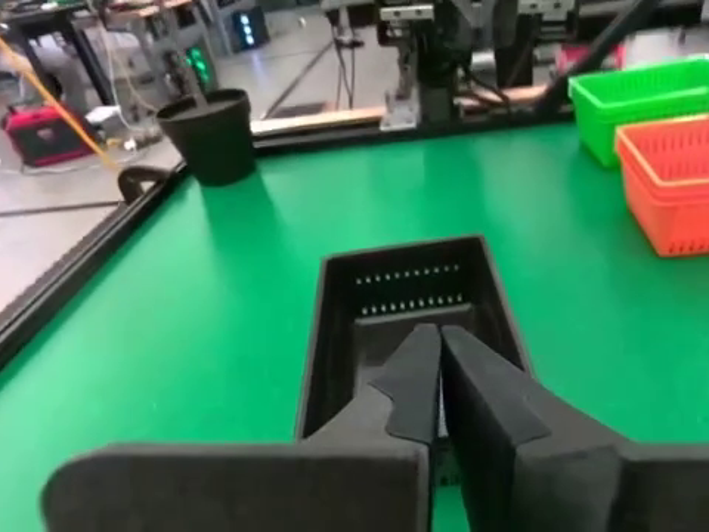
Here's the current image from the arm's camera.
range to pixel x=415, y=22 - 455 millimeters
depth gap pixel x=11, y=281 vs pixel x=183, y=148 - 1742 millimeters
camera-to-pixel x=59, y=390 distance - 386 millimeters
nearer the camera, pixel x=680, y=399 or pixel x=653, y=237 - pixel x=680, y=399
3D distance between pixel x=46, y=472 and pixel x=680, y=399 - 397 millimeters
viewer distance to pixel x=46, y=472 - 323 millimeters
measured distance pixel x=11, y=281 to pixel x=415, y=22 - 2550 millimeters
